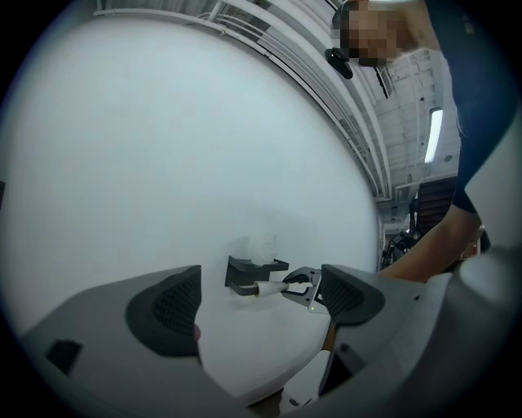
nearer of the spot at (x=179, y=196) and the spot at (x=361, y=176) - the spot at (x=179, y=196)
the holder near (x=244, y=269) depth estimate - 27.0 cm
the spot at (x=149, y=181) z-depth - 23.4 cm
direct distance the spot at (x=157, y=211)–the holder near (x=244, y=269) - 25.1 cm
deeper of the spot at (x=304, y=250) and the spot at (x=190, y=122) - the spot at (x=304, y=250)
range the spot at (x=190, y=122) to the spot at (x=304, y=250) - 66.1 cm
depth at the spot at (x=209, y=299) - 27.6 cm
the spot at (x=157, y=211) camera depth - 24.1 cm
